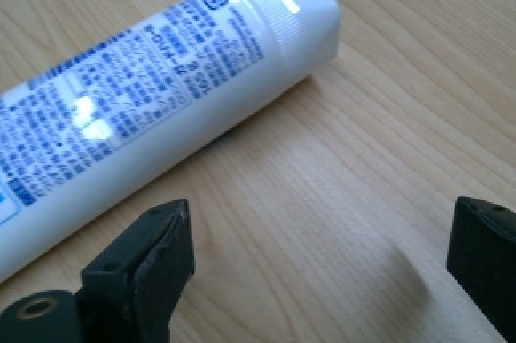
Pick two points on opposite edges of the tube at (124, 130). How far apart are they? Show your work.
Physical size ≈ 4.1 cm
Opposite edges: (75, 57), (156, 176)
Apparent size = √((156 − 75)² + (176 − 57)²) = 144 px
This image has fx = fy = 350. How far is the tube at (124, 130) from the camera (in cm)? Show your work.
Depth = focal length × physical size / apparent size = 350 × 4.1 / 144 = 10.0 cm
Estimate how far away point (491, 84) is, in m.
0.150
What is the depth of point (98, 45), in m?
0.103
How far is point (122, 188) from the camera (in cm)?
10.5
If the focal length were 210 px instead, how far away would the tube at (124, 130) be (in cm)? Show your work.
Depth = focal length × physical size / apparent size = 210 × 4.1 / 144 = 6.0 cm
